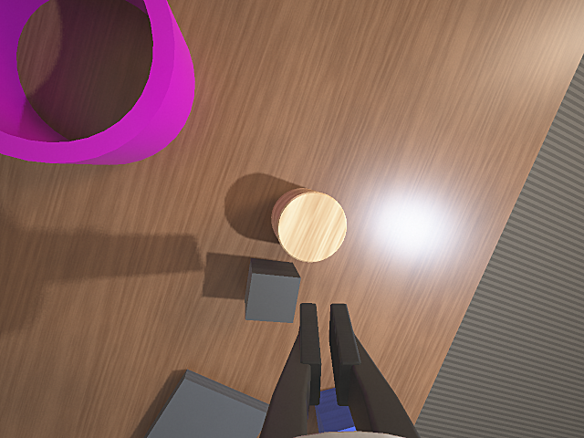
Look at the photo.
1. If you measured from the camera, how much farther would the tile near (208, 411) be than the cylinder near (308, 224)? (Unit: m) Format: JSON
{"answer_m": 0.032}
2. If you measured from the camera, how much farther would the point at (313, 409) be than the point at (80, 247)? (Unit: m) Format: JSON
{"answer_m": 0.044}
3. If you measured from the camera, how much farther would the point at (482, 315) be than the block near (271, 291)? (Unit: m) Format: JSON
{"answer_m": 0.836}
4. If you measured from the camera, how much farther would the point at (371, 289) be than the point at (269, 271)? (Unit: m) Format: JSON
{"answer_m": 0.037}
